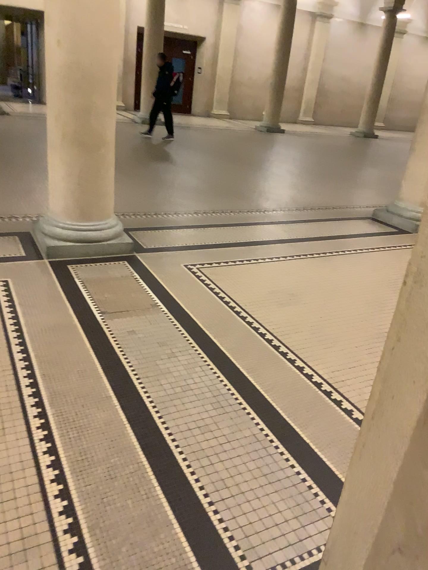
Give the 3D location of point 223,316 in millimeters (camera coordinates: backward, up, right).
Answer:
(-3242, -256, 67)

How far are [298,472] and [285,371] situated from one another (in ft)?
2.49

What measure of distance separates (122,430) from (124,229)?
277cm

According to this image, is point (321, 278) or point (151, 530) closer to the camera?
point (151, 530)

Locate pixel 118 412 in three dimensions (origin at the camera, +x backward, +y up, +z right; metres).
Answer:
(-2.22, -0.62, -0.45)

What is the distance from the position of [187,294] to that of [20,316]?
1162mm

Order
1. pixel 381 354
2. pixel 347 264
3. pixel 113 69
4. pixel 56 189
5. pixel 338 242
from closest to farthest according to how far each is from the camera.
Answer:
1. pixel 381 354
2. pixel 113 69
3. pixel 56 189
4. pixel 347 264
5. pixel 338 242

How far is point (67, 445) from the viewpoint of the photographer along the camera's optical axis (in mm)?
1983

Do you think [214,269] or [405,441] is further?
[214,269]

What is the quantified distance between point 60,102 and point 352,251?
299 centimetres

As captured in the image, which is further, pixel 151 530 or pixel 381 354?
pixel 151 530

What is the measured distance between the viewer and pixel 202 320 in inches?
124

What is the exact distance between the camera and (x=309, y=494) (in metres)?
1.89

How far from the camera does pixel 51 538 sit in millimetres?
1596

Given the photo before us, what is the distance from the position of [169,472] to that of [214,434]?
312 mm

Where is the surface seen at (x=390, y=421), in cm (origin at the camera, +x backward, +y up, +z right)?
(-90, -27, 33)

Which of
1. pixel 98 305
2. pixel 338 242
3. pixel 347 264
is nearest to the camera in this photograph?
pixel 98 305

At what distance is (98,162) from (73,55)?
79 cm

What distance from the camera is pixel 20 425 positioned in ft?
6.74

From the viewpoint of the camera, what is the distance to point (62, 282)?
135 inches

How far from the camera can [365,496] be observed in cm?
98

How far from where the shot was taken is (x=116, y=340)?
2791mm

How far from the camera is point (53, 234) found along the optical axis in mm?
3891
